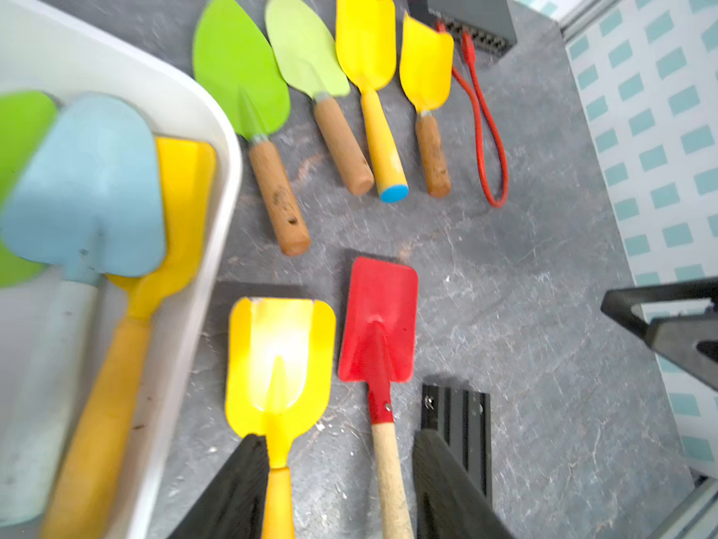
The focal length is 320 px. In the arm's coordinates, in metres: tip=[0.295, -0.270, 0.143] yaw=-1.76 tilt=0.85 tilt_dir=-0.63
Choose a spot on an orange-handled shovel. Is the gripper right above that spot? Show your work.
Orange-handled shovel: at (183, 196)
Going straight down, the gripper lands at: (253, 410)
Error right in the image ≈ -0.054 m
Error up in the image ≈ 0.118 m
Image right, in the arm's axes = (cos(yaw), sin(yaw)) = (cos(-1.76), sin(-1.76)) = (-0.188, -0.982)
Image up, in the arm's axes = (-sin(yaw), cos(yaw)) = (0.982, -0.188)
Move = error right × image right + error up × image up = -0.054 × (-0.188, -0.982) + 0.118 × (0.982, -0.188) = (0.126, 0.031) m
Target = tip + move = (0.295, -0.270) + (0.126, 0.031) = (0.421, -0.239) m
Distance to move = √(0.126² + 0.031²) = 0.130 m
Lined up (within 0.02 m)? 0.130 ≥ 0.02, so no
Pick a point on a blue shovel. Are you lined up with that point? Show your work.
Blue shovel: at (90, 185)
Going straight down, the gripper lands at: (253, 410)
Error right in the image ≈ -0.100 m
Error up in the image ≈ 0.115 m
Image right, in the arm's axes = (cos(yaw), sin(yaw)) = (cos(-1.76), sin(-1.76)) = (-0.188, -0.982)
Image up, in the arm's axes = (-sin(yaw), cos(yaw)) = (0.982, -0.188)
Move = error right × image right + error up × image up = -0.100 × (-0.188, -0.982) + 0.115 × (0.982, -0.188) = (0.132, 0.077) m
Target = tip + move = (0.295, -0.270) + (0.132, 0.077) = (0.427, -0.193) m
Distance to move = √(0.132² + 0.077²) = 0.153 m
Lined up (within 0.02 m)? 0.153 ≥ 0.02, so no
